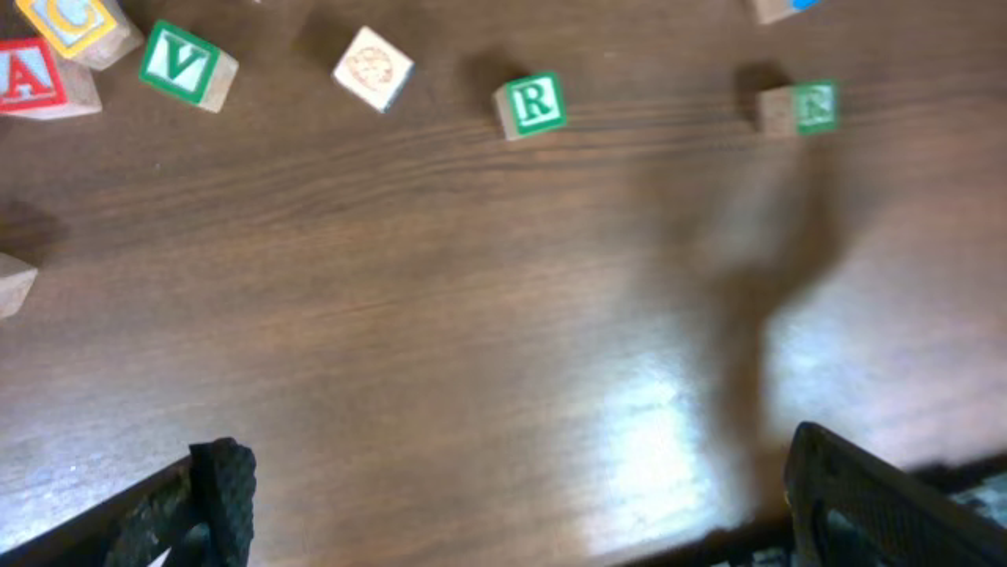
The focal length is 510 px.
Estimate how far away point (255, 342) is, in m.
0.311
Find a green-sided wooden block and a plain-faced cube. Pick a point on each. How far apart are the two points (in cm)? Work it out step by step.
Green-sided wooden block: at (186, 70), depth ≈ 24.8 cm
Plain-faced cube: at (372, 71), depth ≈ 26.4 cm
Offset in the image plane ≈ 8.8 cm
Depth offset = 26.4 - 24.8 = 1.6 cm
Distance = √(offset in the image plane² + depth offset²) = √(8.8² + 1.6²) = 8.9 cm
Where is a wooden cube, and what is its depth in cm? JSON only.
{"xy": [47, 85], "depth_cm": 23.8}
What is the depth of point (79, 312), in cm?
28.8
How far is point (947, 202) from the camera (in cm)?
39.0
